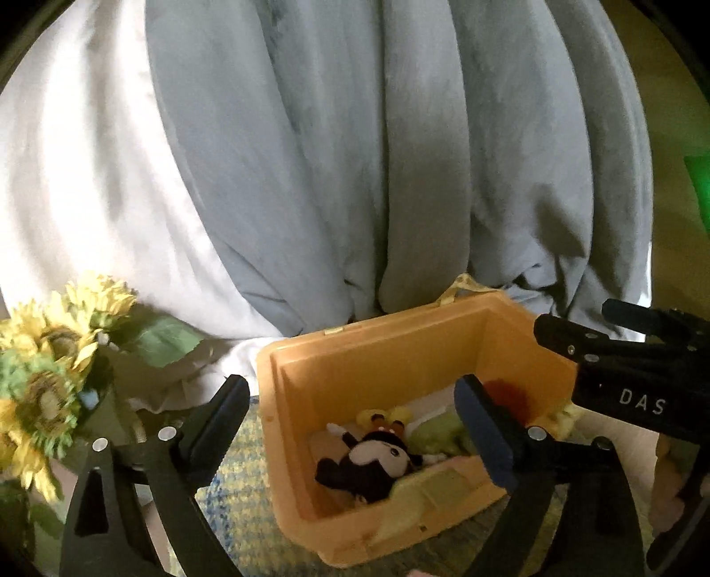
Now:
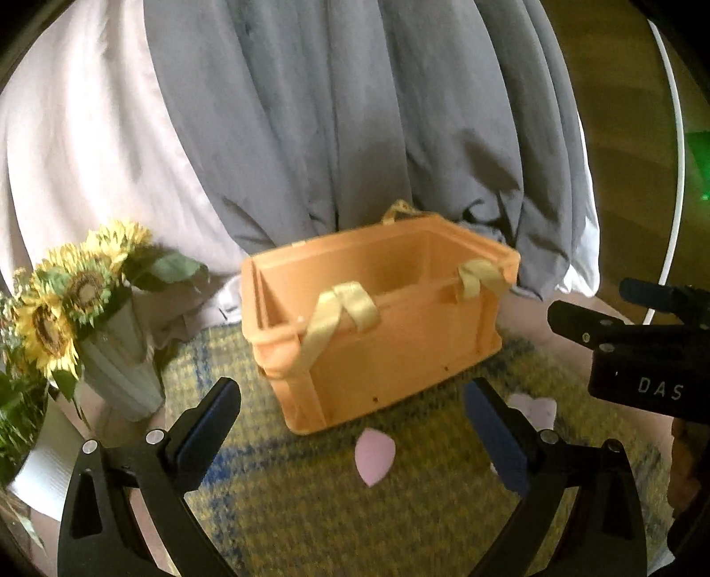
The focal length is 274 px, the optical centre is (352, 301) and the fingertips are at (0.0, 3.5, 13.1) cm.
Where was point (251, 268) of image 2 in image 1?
[269, 364]
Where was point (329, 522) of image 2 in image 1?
out of view
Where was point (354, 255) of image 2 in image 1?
[403, 344]
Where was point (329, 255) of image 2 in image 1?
[372, 345]
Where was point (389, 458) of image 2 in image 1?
out of view
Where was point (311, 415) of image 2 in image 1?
[347, 544]
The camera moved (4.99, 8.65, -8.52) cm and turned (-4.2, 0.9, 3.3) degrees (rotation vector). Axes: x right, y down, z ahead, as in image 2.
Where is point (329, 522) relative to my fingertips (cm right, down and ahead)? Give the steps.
Match in image 1: out of view, so can't triangulate
Depth ≈ 18.2 cm
Right of the camera ≈ -2.0 cm
Down from the camera ≈ 19.4 cm
Offset = (right, down, depth) − fingertips = (-2.0, 19.4, 18.2) − (0.0, 3.5, 13.1) = (-2.0, 15.9, 5.1) cm
Between the fingers? no
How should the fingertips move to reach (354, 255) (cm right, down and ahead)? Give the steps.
Match in image 1: (403, 344)
Lens distortion: small
Corrected for the turn = (403, 344) rotated by (4.2, -0.9, -3.3) degrees = (400, 321)
Disparity in y = 321 − 255 = 66 px
Pixels from centre = 321 − 301 = 20 px
Depth = (focal length × move down − pixels from centre × move ahead) ÷ disparity = (274 × 8.65 − 20 × (-8.52)) ÷ 66 = (2370.1 − (-170.4)) ÷ 66 = 2540.5 ÷ 66 = 38.5 cm
Right of the camera = (x − centre x) × depth ÷ focal length = (354 − 352) × 38.5 ÷ 274 = 0.3 cm
Down from the camera = (y − centre y) × depth ÷ focal length = (255 − 301) × 38.5 ÷ 274 = -6.5 cm
Offset = (right, down, depth) − fingertips = (0.3, -6.5, 38.5) − (0.0, 3.5, 13.1) = (0.3, -10.0, 25.4) cm
Between the fingers? no
